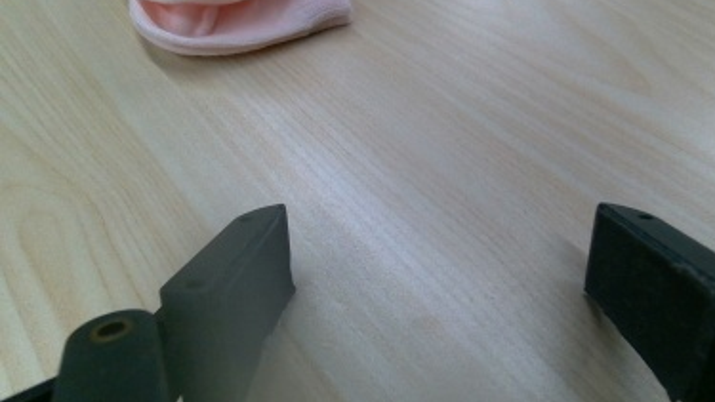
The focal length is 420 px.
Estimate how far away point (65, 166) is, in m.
0.123
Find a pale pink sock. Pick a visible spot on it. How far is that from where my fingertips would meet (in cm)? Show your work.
Where the fingertips would meet: at (436, 227), depth ≈ 11.2 cm
Pale pink sock: at (201, 14), depth ≈ 13.7 cm
Forward = object depth - fingertip depth = 13.7 - 11.2 = 2.5 cm
Right of the fingertips ≈ -7.6 cm
Down from the fingertips ≈ -7.0 cm
Total distance = sqrt(forward^2 + right^2 + down^2) = sqrt(2.5^2 + (-7.6)^2 + (-7.0)^2) = 10.6 cm
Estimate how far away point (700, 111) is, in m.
0.133
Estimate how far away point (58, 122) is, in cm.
13.1
